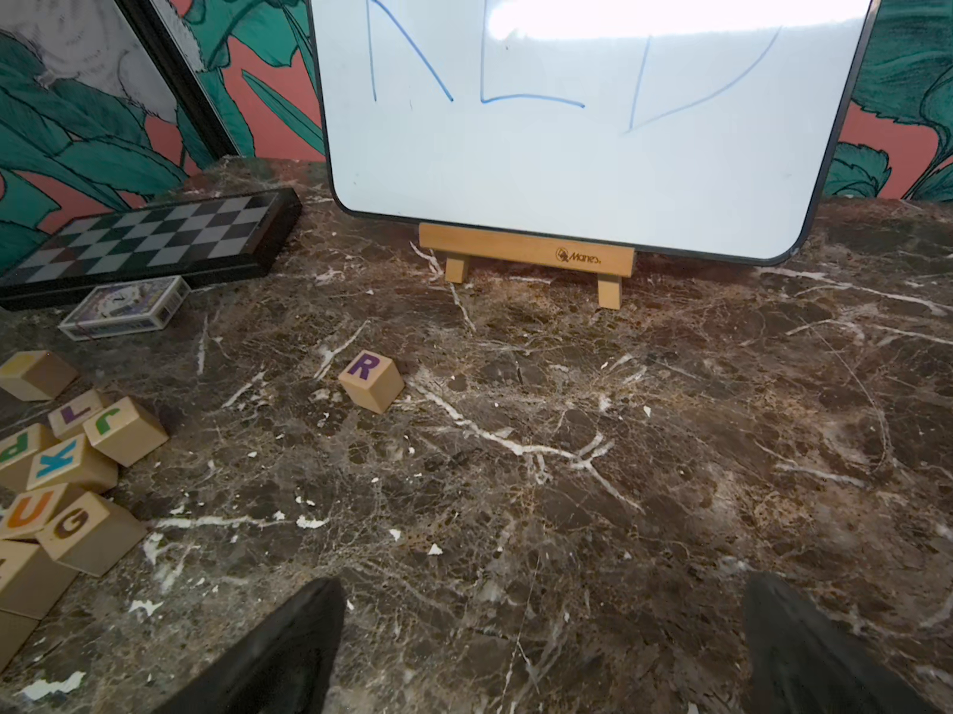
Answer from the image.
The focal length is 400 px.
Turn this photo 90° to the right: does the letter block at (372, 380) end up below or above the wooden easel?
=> Above.
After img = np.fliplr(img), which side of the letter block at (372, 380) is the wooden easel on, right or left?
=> Left.
